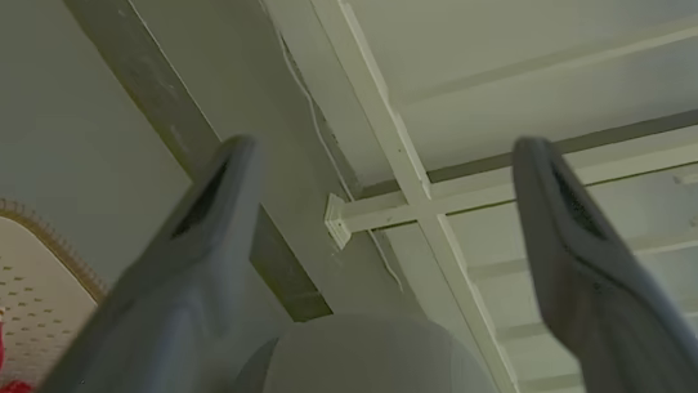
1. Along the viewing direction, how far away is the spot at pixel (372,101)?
881 millimeters
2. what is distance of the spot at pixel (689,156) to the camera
905 millimeters
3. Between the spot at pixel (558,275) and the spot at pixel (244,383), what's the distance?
735 millimeters
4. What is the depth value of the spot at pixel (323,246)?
1028 millimeters
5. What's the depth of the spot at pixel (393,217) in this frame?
1044 millimeters
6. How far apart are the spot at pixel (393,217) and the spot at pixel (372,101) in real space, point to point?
237 millimeters
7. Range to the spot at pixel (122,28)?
696 millimeters
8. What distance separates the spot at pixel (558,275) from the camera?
75 millimeters
